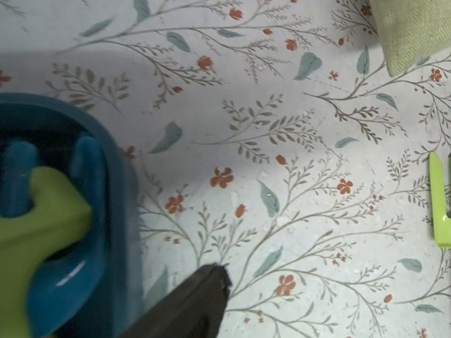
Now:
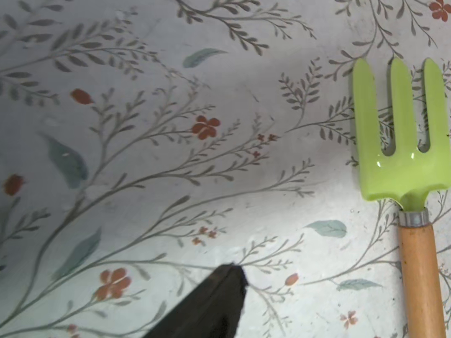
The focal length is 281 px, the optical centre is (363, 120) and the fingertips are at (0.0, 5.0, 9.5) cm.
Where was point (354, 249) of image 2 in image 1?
[426, 281]
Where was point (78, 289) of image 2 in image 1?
[266, 286]
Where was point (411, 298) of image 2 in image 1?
out of view
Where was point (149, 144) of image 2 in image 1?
[313, 194]
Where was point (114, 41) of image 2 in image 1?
[300, 128]
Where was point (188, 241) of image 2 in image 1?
[330, 261]
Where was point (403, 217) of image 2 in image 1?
out of view
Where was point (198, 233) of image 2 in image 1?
[335, 256]
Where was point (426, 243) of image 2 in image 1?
out of view
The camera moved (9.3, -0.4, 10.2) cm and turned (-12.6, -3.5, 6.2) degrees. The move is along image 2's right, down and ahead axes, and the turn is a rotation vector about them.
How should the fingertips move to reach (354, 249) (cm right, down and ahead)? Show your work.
Match in image 1: (426, 281)
Lens distortion: small
With the camera's turn undone = (426, 281) rotated by (12.6, 3.5, -6.2) degrees = (450, 201)
Disparity in x = 450 - 354 = 96 px
Pixels from centre = 450 - 363 = 87 px
Depth = (focal length * move right - pixels from centre * move ahead) / disparity = (281 * 9.3 - 87 * 10.2) / 96 = (2613.3 - 887.4) / 96 = 1725.9 / 96 = 18.0 cm
Right of the camera ≈ -0.6 cm
Down from the camera ≈ 7.7 cm
Offset = (right, down, depth) - fingertips = (-0.6, 7.7, 18.0) - (0.0, 5.0, 9.5) = (-0.6, 2.7, 8.5) cm
If I closed now, would that point be between the fingertips? no
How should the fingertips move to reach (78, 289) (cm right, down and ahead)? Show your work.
Match in image 1: (266, 286)
Lens distortion: small
With the camera's turn undone = (266, 286) rotated by (12.6, 3.5, -6.2) degrees = (306, 217)
Disparity in x = 306 - 78 = 228 px
Pixels from centre = 306 - 363 = -57 px
Depth = (focal length * move right - pixels from centre * move ahead) / disparity = (281 * 9.3 - (-57) * 10.2) / 228 = (2613.3 - (-581.4)) / 228 = 3194.7 / 228 = 14.0 cm
Right of the camera ≈ -14.2 cm
Down from the camera ≈ 7.9 cm
Offset = (right, down, depth) - fingertips = (-14.2, 7.9, 14.0) - (0.0, 5.0, 9.5) = (-14.2, 2.9, 4.5) cm
If I closed now, would that point be between the fingertips? no
